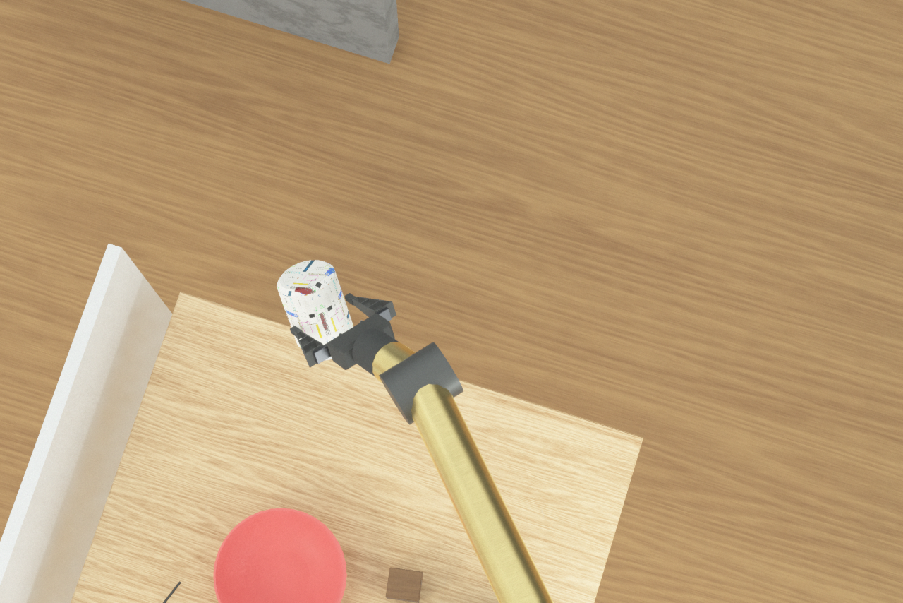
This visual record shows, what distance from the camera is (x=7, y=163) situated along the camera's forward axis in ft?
12.349

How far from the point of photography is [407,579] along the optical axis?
2627mm

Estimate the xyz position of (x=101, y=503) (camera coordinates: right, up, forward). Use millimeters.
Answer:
(-561, -323, 3001)

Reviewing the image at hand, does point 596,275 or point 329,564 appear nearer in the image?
point 329,564

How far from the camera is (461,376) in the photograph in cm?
368.2

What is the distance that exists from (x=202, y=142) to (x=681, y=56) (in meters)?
0.985

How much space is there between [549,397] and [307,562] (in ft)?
3.558

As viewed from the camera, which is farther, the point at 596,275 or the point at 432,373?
the point at 596,275

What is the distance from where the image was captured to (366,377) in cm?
274.1

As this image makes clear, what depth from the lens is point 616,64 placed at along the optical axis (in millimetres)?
3808

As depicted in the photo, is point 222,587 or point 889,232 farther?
point 889,232

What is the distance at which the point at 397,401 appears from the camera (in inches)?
90.35

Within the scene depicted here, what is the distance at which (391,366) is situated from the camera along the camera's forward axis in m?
2.342

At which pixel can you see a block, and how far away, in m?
(404,584), 2.626 m

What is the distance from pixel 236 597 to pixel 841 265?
1600 millimetres

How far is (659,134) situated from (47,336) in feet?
4.214

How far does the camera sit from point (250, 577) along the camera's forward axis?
267.8 centimetres

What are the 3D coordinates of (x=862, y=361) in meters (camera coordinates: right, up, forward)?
(0.809, -0.119, 3.691)
